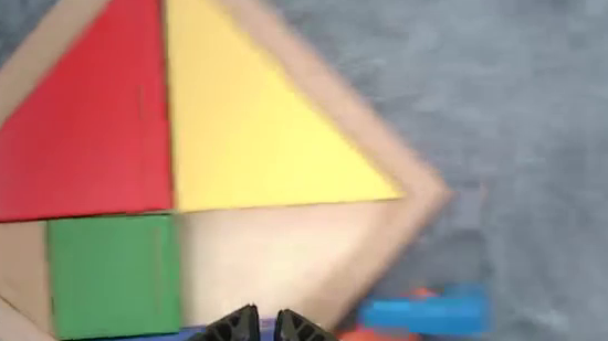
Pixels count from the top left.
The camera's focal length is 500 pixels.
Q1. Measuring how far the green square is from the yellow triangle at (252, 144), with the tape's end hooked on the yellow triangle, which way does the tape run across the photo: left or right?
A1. left

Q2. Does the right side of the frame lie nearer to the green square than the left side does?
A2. no

